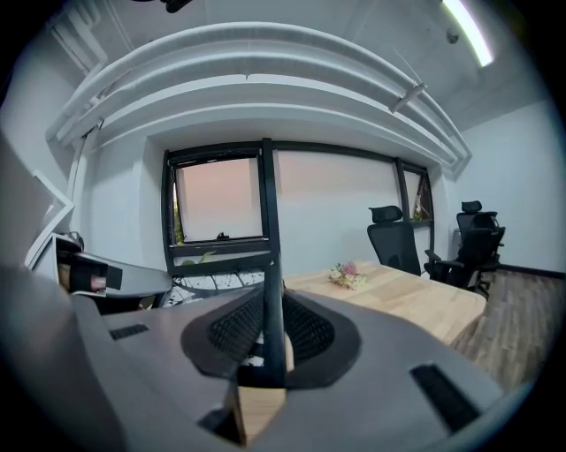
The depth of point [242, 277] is 5 inches.
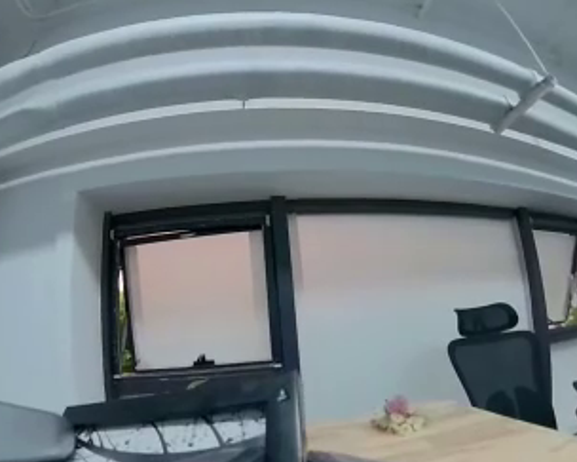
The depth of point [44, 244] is 43 inches.
